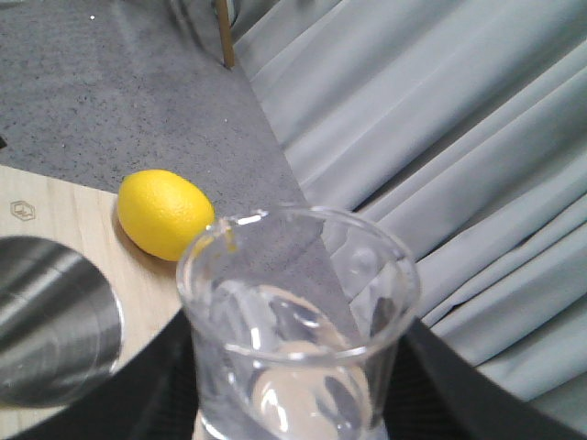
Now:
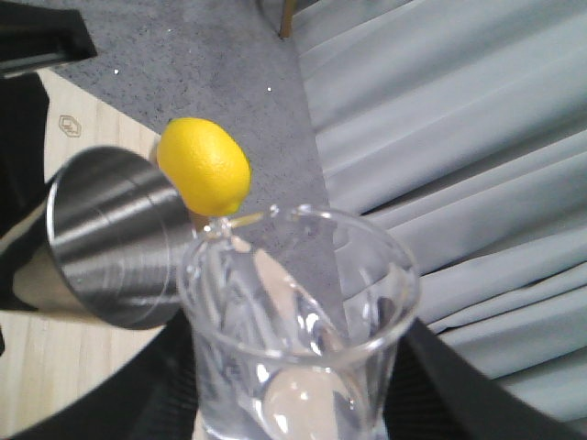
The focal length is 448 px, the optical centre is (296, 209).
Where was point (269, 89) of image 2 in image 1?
[225, 120]
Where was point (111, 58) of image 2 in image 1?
[55, 133]
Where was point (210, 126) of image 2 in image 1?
[163, 174]
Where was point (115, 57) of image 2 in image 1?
[59, 131]
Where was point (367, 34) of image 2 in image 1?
[308, 43]
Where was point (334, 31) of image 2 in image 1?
[276, 49]
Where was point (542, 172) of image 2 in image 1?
[504, 132]
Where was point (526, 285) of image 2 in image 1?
[518, 245]
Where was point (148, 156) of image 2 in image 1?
[109, 218]
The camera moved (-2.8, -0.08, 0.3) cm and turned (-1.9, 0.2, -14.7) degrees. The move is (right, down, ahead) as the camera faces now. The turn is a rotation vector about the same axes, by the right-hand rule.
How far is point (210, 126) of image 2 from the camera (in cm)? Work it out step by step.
In image 1: (163, 174)
Lens distortion: small
Corrected for the turn = (163, 174) rotated by (1.9, -0.2, 14.7) degrees = (176, 126)
Parallax in x = 176 - 210 = -34 px
Pixels from centre = 176 - 296 = -120 px
Depth = (focal length * move right - pixels from centre * move ahead) / parallax = (448 * (-2.8) - (-120) * 0.3) / (-34) = (-1254.4 - (-36)) / (-34) = -1218.4 / (-34) = 35.8 cm
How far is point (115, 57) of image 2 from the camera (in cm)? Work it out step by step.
In image 1: (59, 131)
Lens distortion: small
Corrected for the turn = (59, 131) rotated by (1.9, -0.2, 14.7) degrees = (85, 57)
Parallax in x = 85 - 115 = -30 px
Pixels from centre = 85 - 296 = -211 px
Depth = (focal length * move right - pixels from centre * move ahead) / parallax = (448 * (-2.8) - (-211) * 0.3) / (-30) = (-1254.4 - (-63.3)) / (-30) = -1191.1 / (-30) = 39.7 cm
